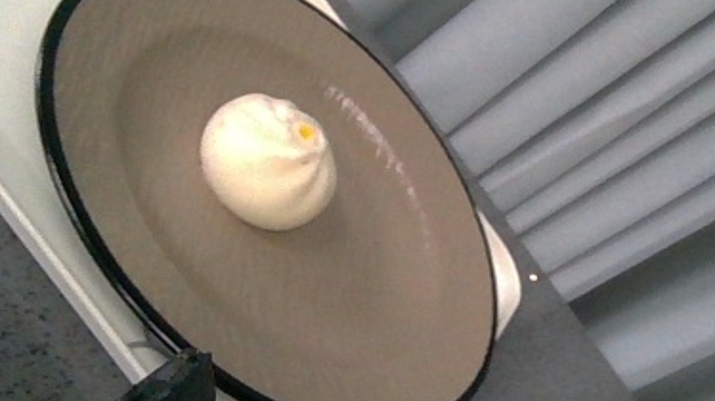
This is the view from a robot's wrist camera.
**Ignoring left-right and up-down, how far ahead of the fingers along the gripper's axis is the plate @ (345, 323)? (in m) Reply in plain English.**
Counting only the direction the gripper points, the plate @ (345, 323) is ahead of the jaw tips by 0.169 metres.

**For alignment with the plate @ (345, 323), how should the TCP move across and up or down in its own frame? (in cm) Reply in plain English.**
The sideways and vertical offset from the gripper's axis to the plate @ (345, 323) is 5.0 centimetres left and 12.8 centimetres down.

